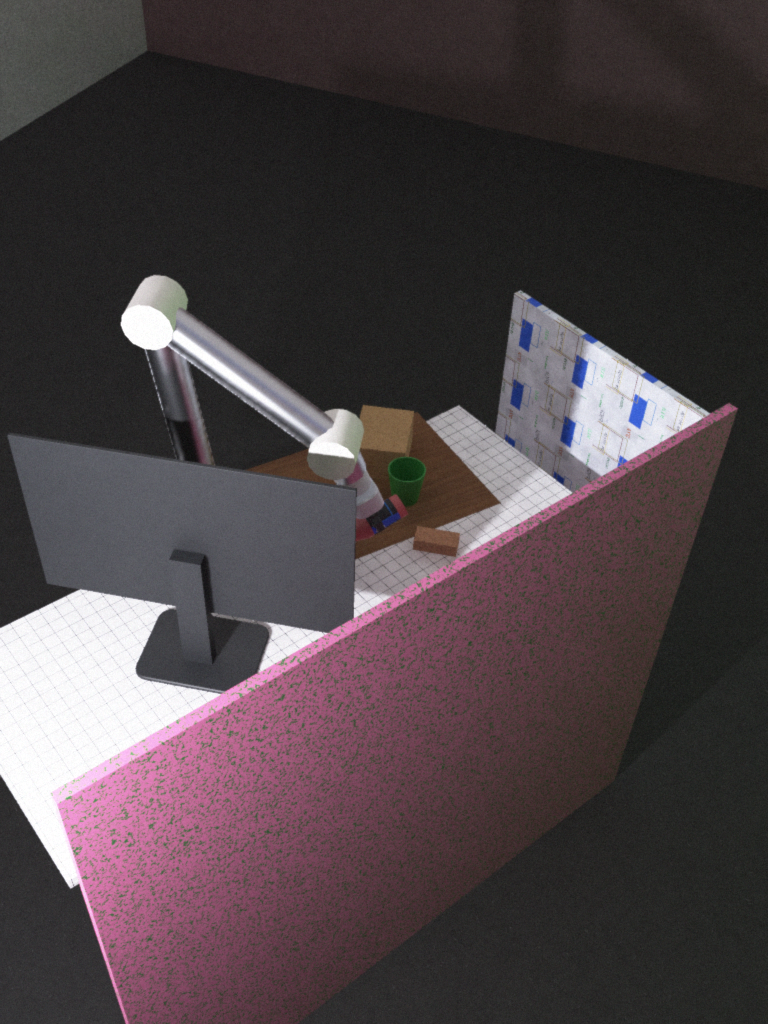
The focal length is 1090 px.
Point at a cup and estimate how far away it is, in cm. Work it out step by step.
Pixel: (406, 479)
Edges: (390, 482), (422, 482)
Apparent span = 422 − 390 = 32 px
Real span ≈ 6.7 cm
Distance = focal length × real span / apparent span = 1090 × 6.7 / 32 = 228.2 cm
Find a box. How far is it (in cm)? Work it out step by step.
Pixel: (385, 438)
Edges: (379, 478), (388, 408)
Apparent span = √((388 − 379)² + (478 − 408)²) = 71 px
Real span ≈ 16.5 cm
Distance = focal length × real span / apparent span = 1090 × 16.5 / 71 = 253.3 cm
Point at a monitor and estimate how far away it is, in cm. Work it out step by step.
Pixel: (192, 550)
Edges: (38, 550), (353, 601)
Apparent span = √((353 − 38)² + (601 − 550)²) = 319 px
Real span ≈ 56.9 cm
Distance = focal length × real span / apparent span = 1090 × 56.9 / 319 = 194.4 cm
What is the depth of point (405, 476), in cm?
236.5
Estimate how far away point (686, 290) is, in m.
4.461
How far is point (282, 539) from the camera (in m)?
1.779
